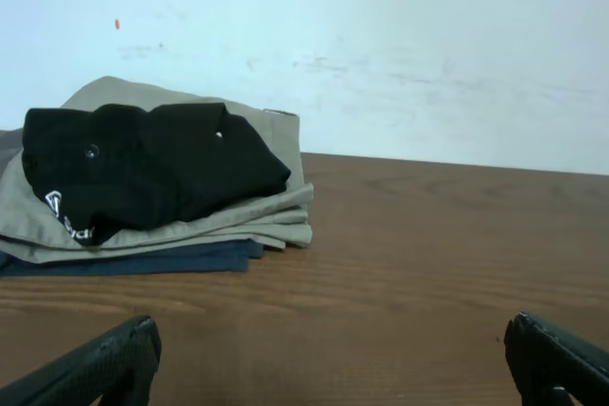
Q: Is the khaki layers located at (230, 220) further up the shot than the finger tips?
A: yes
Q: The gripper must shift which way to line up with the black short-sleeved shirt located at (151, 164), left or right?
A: left
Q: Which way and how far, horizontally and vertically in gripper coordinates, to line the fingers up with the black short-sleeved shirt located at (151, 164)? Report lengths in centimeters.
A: 17.2 to the left, then 4.5 down
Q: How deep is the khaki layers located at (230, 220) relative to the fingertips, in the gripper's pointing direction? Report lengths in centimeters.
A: 23.2
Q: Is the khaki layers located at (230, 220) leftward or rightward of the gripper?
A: left
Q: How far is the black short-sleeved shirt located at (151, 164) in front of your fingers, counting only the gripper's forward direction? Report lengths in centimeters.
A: 25.3
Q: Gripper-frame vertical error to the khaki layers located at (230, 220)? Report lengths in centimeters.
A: 9.4 down
